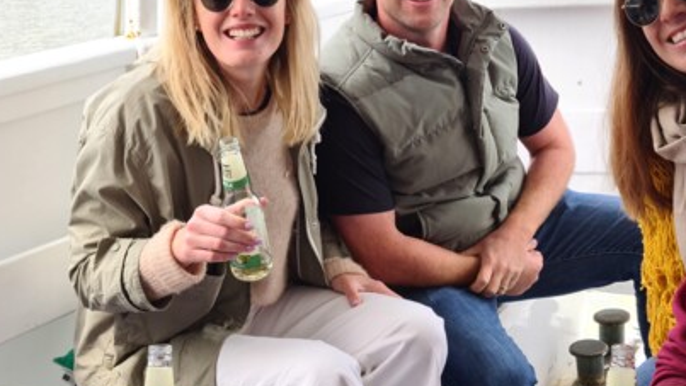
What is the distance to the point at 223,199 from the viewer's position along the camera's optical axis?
2.66 m

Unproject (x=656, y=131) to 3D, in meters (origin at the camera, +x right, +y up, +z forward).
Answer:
(0.61, 0.12, 2.51)

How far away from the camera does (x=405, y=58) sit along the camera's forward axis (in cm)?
319

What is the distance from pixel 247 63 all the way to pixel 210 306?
524mm

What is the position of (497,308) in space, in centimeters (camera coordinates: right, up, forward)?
(41, -31, 342)

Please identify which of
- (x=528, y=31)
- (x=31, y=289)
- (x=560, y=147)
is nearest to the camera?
(x=31, y=289)

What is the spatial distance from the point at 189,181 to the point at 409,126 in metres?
0.68

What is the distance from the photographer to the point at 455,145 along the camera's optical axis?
10.6 feet

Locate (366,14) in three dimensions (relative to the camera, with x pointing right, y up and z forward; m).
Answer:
(0.06, 0.45, 3.27)

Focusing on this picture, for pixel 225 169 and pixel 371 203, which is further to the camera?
pixel 371 203

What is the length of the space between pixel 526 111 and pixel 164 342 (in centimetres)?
134

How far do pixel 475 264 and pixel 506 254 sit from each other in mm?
87

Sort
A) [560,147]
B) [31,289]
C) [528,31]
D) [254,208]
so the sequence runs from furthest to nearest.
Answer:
[528,31] > [560,147] > [31,289] > [254,208]

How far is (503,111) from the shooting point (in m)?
3.37

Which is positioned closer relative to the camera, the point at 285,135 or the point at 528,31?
the point at 285,135

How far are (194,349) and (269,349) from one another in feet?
0.52

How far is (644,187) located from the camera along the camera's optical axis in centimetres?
259

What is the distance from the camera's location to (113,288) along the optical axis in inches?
99.2

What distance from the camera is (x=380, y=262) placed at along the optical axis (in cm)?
308

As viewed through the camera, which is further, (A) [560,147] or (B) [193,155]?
(A) [560,147]

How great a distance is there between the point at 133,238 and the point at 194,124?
0.26m

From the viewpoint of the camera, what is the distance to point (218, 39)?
9.06ft

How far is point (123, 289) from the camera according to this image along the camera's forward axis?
2.51 meters
